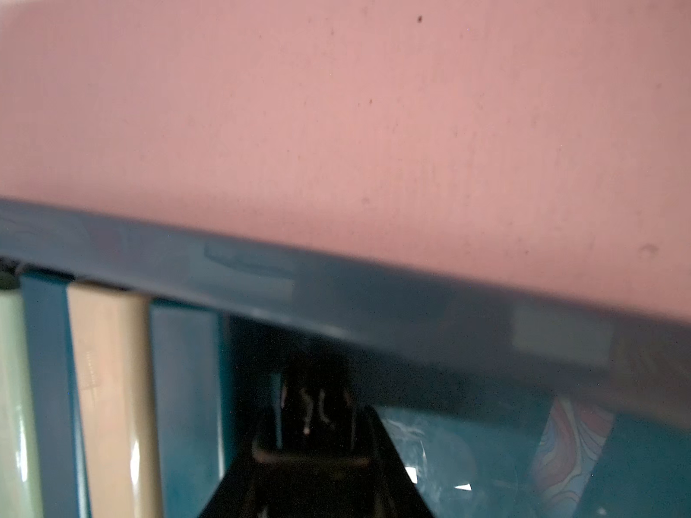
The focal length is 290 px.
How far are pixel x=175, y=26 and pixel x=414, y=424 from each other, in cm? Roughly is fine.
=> approx. 16cm
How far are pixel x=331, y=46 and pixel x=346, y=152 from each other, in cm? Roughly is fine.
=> approx. 3cm
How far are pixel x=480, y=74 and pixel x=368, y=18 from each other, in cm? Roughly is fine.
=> approx. 4cm
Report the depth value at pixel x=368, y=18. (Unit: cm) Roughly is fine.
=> approx. 9cm
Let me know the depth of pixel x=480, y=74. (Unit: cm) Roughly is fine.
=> approx. 9cm
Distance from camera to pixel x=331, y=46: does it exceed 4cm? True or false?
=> true
